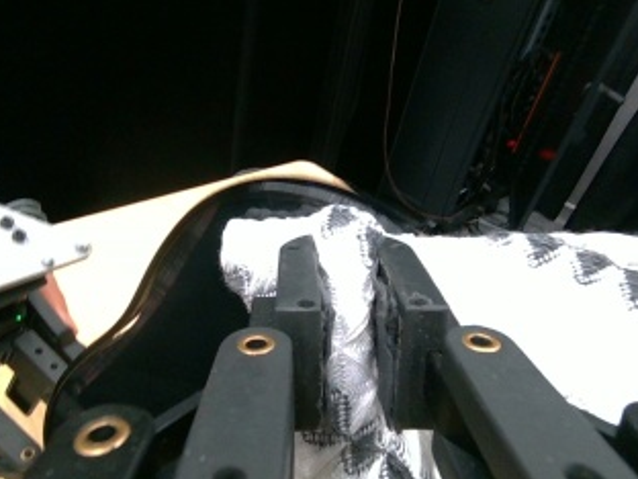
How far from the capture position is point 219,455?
0.05 meters

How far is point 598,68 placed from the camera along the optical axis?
133.0 cm

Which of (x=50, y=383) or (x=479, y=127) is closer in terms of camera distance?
(x=50, y=383)

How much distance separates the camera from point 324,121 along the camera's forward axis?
62.06 inches

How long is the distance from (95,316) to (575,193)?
2.12 m

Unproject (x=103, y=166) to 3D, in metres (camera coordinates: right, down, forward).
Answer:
(-0.580, -0.195, 1.176)

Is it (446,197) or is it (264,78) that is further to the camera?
(446,197)

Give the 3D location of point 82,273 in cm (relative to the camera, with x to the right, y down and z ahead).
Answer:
(-22.3, 3.2, 41.2)

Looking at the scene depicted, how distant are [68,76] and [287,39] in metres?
0.64

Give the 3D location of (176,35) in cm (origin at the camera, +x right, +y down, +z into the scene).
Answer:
(-36.6, -52.3, 113.0)

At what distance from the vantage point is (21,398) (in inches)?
8.29

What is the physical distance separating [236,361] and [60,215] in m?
1.30

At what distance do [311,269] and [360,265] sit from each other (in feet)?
0.05

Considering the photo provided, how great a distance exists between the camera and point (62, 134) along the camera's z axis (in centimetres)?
106.1

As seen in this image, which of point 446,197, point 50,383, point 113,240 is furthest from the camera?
point 446,197

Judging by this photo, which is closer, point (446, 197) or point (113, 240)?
point (113, 240)

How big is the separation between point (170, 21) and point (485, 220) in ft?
4.72

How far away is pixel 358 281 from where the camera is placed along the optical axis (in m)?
0.10

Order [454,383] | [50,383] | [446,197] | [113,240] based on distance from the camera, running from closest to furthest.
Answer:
[454,383] → [50,383] → [113,240] → [446,197]

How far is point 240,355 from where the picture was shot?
6.6 centimetres

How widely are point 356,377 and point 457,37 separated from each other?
1525 millimetres

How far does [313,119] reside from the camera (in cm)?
159.8

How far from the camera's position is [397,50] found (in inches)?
58.62
